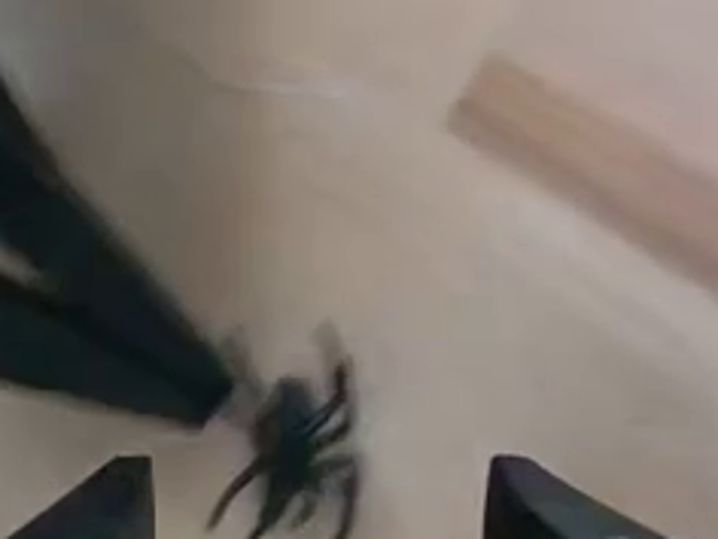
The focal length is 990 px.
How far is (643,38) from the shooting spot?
12.2 centimetres

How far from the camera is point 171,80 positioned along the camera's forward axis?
0.517ft

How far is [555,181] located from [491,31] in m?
0.02

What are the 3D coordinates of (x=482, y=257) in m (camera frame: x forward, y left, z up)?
(0.130, -0.015, 0.001)

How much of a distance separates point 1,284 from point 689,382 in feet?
0.28

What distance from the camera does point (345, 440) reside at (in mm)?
138

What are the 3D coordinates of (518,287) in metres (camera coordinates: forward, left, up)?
(0.128, -0.020, -0.002)

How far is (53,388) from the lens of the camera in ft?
0.43

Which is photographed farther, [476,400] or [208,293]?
[208,293]

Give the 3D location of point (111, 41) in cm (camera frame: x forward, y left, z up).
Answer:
(16.4, 4.1, 3.8)

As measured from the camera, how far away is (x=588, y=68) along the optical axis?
125 millimetres

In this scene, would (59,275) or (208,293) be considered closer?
(59,275)

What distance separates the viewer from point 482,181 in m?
0.13

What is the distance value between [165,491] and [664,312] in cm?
8.0

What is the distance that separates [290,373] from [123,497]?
0.05 meters

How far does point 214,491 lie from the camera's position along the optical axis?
149mm

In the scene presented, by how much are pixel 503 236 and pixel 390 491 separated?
0.04 metres

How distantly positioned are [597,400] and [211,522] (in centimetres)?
6.2

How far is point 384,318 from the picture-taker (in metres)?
0.14

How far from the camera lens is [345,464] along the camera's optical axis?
13.8 cm

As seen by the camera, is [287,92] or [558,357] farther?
[287,92]
